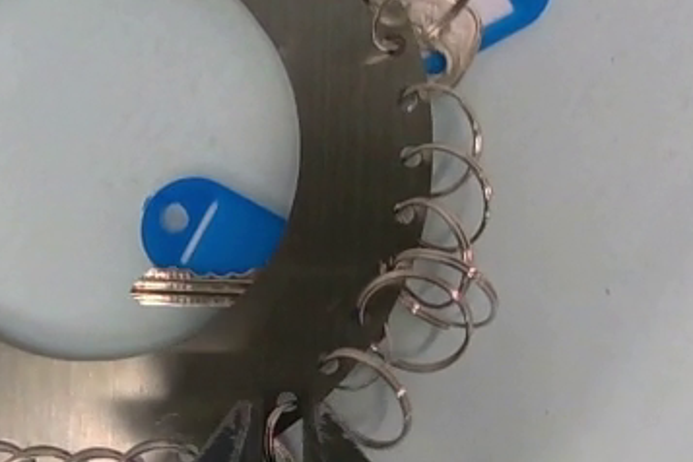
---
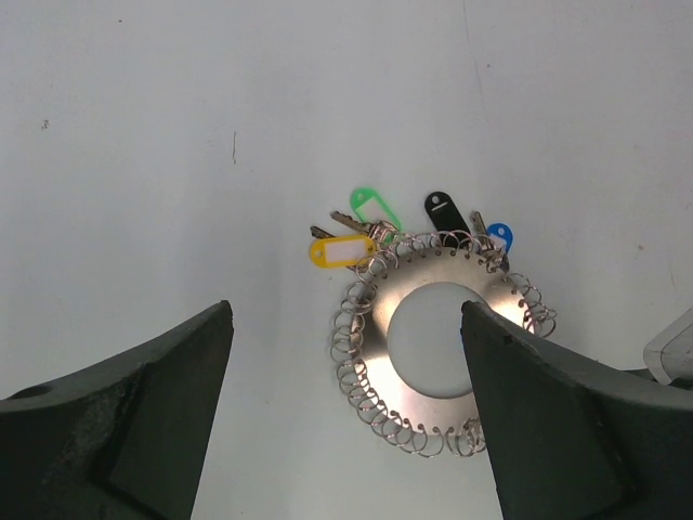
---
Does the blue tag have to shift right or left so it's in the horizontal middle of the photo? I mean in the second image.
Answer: left
